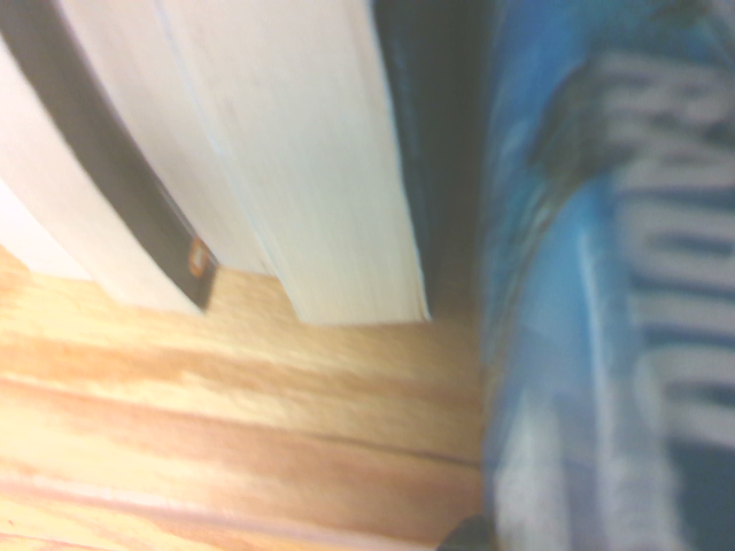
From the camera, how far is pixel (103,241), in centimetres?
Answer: Its depth is about 14.0 cm.
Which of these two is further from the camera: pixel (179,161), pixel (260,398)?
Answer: Pixel (260,398) is the more distant one.
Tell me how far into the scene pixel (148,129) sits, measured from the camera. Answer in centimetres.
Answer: Looks like 12.6 cm.
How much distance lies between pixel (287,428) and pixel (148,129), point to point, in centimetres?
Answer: roughly 7.2 cm
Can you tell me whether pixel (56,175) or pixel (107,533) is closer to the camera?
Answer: It's pixel (56,175).
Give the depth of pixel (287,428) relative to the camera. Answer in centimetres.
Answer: I'd estimate 15.8 cm.
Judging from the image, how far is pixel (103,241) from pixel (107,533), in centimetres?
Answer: They're about 35.5 cm apart.
